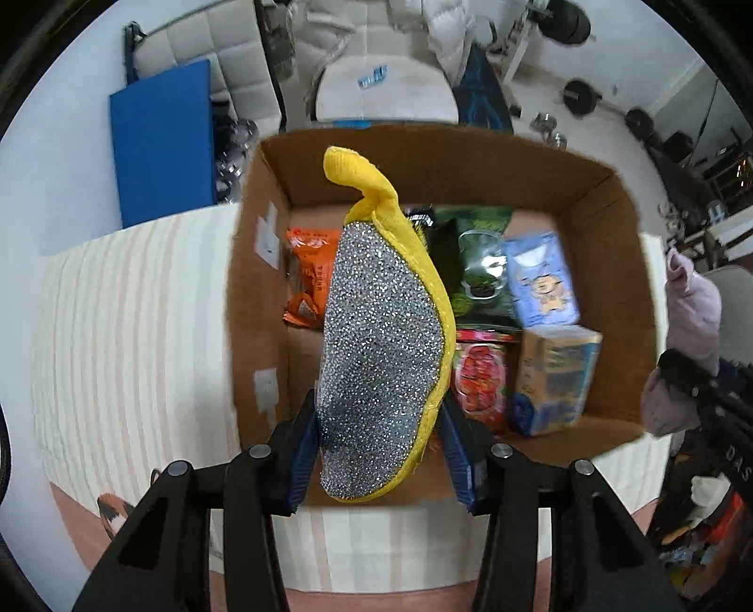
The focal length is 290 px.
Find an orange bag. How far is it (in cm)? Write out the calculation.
Location: (315, 247)
Edges: (308, 327), (313, 229)
Apparent span = √((313 - 308)² + (327 - 229)²) = 98 px
Actual span ≈ 9.4 cm
Depth = focal length · actual span / apparent span = 290 · 9.4 / 98 = 27.8 cm
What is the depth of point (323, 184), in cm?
26.0
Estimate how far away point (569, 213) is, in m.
0.287
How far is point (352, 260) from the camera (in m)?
0.098
